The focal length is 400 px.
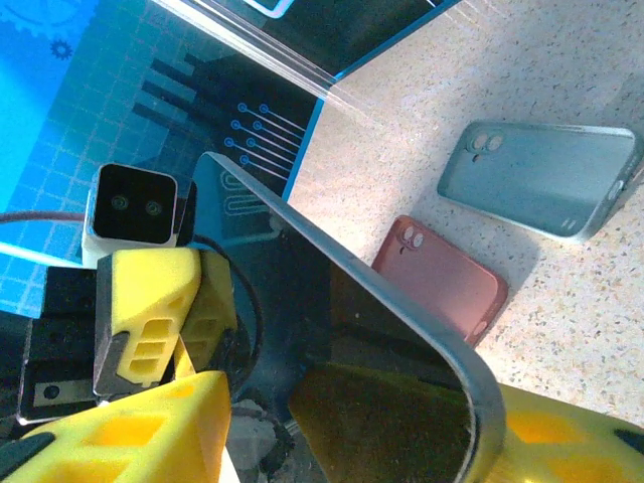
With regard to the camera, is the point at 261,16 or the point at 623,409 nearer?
the point at 623,409

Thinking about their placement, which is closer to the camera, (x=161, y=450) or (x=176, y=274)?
(x=161, y=450)

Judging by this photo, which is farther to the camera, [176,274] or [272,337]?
[176,274]

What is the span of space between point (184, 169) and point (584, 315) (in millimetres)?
672

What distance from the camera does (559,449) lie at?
59 mm

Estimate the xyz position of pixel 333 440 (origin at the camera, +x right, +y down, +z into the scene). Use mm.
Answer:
(2, 42, 84)

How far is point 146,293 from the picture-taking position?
0.463 feet

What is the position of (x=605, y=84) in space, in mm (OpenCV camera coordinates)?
(187, -107, 259)

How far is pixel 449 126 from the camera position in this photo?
1.279 ft

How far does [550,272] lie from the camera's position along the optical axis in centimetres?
24.6

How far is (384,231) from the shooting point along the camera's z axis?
0.423 m

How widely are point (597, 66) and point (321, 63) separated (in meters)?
0.578

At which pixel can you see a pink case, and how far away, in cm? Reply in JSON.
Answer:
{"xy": [443, 277], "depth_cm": 32.4}

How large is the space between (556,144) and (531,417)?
10.12 inches

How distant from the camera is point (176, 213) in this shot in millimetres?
231

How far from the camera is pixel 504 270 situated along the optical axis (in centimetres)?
27.7

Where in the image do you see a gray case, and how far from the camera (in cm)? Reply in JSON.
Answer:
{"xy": [548, 176], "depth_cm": 26.9}

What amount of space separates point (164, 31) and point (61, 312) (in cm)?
67.7

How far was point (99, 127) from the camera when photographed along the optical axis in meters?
0.662
